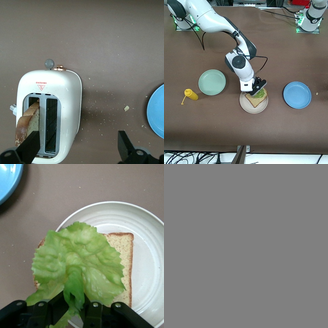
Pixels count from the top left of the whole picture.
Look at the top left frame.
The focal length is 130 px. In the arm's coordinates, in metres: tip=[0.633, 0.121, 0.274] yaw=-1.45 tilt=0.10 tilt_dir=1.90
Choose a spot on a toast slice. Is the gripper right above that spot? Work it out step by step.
Toast slice: at (26, 121)
Where the gripper would land: (92, 92)
Error right in the picture ≈ -0.113 m
Error up in the picture ≈ -0.017 m
Picture right, in the arm's axes = (cos(yaw), sin(yaw)) = (cos(-1.45), sin(-1.45)) = (0.121, -0.993)
Picture up, in the arm's axes = (-sin(yaw), cos(yaw)) = (0.993, 0.121)
Move = error right × picture right + error up × picture up = -0.113 × (0.121, -0.993) + (-0.017) × (0.993, 0.121) = (-0.031, 0.110) m
New position = tip + move = (0.633, 0.121) + (-0.031, 0.110) = (0.602, 0.231) m
Distance to move = √((-0.031)² + 0.110²) = 0.114 m
Lined up (within 0.02 m)? 0.114 ≥ 0.02, so no
